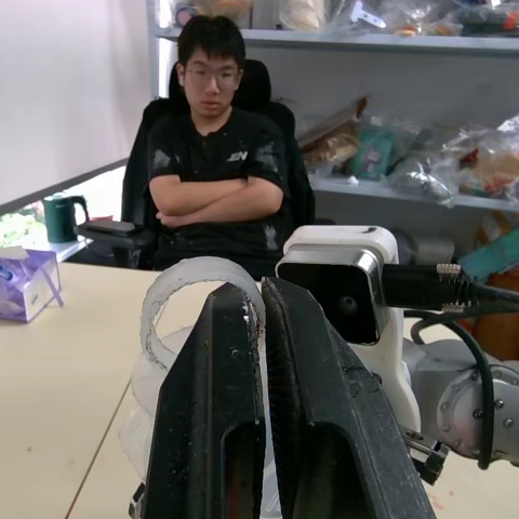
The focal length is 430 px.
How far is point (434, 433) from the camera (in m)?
0.233
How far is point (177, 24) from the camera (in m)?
1.473
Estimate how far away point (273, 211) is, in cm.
111.1
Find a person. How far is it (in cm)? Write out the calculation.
Position in the image: (218, 161)
Opposite edges: (147, 148), (284, 148)
Size in the image = 284 − 147 = 137 px
Real size ≈ 37.7 cm
Depth = focal length × real size ÷ size in the image = 430 × 37.7 ÷ 137 = 118.3 cm
